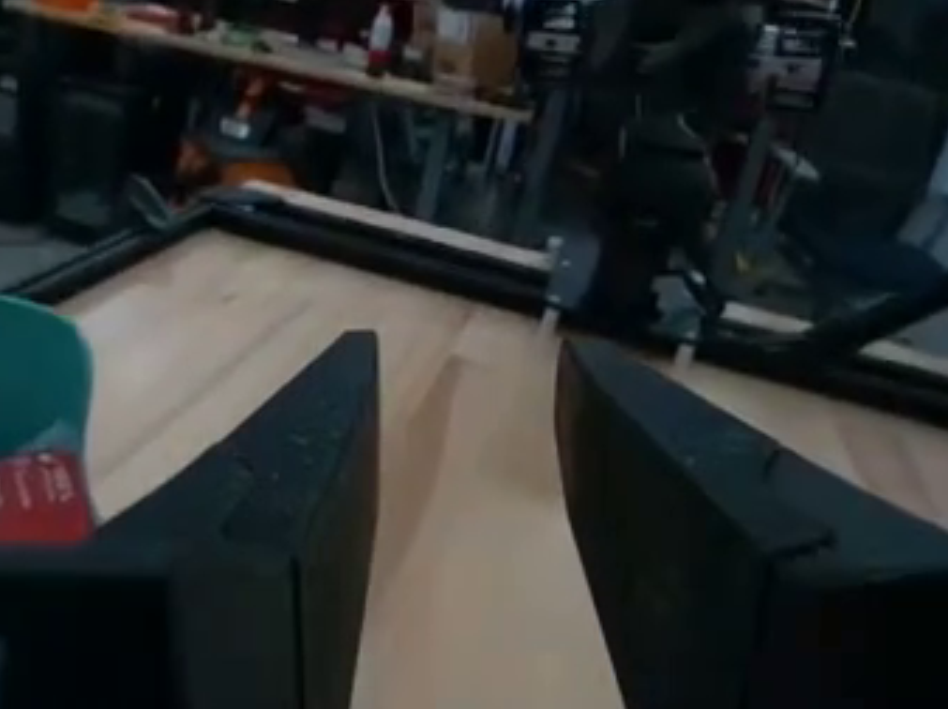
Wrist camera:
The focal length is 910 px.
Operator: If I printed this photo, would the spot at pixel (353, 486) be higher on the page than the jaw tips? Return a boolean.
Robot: false
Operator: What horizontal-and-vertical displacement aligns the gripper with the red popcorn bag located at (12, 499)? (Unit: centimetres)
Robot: left: 12.4 cm and down: 11.2 cm
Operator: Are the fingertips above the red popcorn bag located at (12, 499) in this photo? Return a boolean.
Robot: true
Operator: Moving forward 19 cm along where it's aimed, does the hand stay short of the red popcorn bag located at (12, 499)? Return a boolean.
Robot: false
